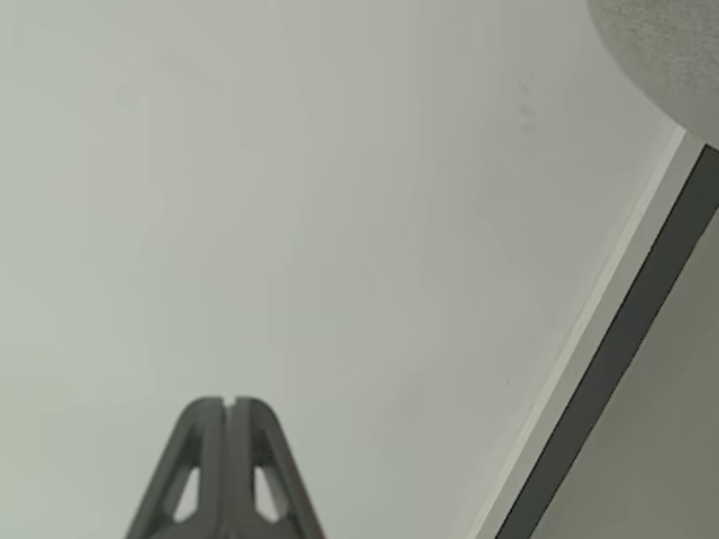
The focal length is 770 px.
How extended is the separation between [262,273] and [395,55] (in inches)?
7.99

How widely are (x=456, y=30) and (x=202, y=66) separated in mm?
197

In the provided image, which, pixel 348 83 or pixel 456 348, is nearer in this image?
pixel 348 83

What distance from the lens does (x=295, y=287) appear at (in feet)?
2.203

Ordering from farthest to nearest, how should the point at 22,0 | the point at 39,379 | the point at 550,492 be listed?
the point at 550,492 → the point at 39,379 → the point at 22,0

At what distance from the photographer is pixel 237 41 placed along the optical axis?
59.4 centimetres

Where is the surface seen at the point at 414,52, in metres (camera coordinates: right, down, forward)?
(0.038, -0.166, 0.626)

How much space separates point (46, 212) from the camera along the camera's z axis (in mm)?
604

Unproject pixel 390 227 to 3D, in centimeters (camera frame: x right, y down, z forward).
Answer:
(2.3, -3.5, 67.2)

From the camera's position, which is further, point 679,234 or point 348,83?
point 679,234

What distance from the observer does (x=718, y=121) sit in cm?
33.6

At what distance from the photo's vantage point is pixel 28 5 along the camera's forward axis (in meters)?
0.553

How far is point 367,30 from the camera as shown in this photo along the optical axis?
61.2cm

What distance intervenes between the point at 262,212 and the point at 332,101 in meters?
0.104

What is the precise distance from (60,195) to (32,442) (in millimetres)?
243

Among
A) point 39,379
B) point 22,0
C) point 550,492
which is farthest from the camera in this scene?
point 550,492

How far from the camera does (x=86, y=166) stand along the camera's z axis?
0.600 meters

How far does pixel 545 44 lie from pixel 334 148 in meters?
0.181

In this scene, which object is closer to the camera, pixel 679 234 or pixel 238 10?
pixel 238 10

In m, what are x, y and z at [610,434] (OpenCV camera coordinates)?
(0.246, 0.165, 0.787)

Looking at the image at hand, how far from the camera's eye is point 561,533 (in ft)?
2.654

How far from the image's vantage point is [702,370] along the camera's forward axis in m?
0.708

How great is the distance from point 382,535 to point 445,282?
285 millimetres
